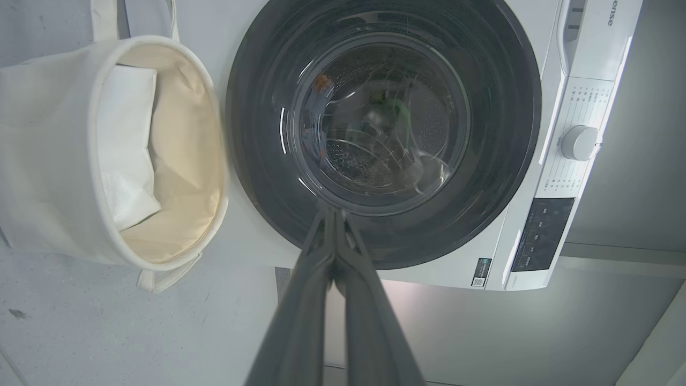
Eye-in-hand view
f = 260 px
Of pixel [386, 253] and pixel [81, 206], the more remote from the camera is pixel [386, 253].
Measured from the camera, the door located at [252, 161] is 17 in away.
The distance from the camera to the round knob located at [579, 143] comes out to 17 in.
